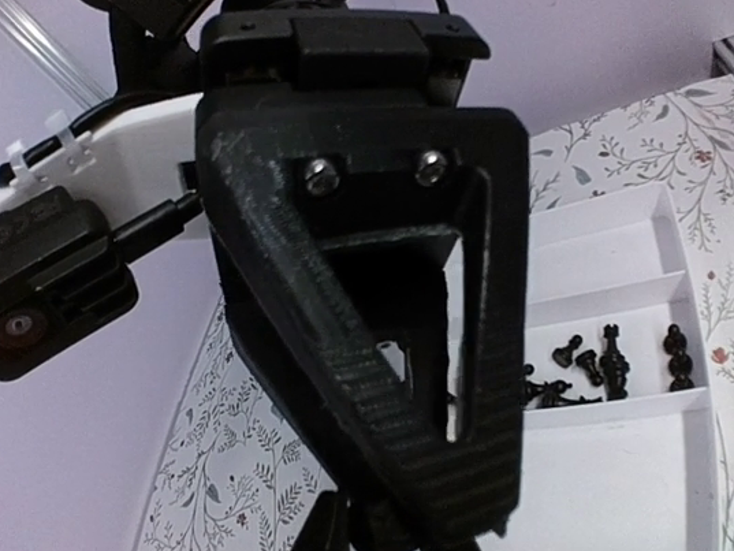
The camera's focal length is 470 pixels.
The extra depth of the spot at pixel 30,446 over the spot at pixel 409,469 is 36 cm.
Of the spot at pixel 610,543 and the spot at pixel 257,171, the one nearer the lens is the spot at pixel 257,171.
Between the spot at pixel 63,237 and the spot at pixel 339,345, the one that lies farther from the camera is the spot at pixel 63,237.
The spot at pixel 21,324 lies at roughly 9 cm from the camera.
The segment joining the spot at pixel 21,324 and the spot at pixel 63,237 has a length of 3 cm.
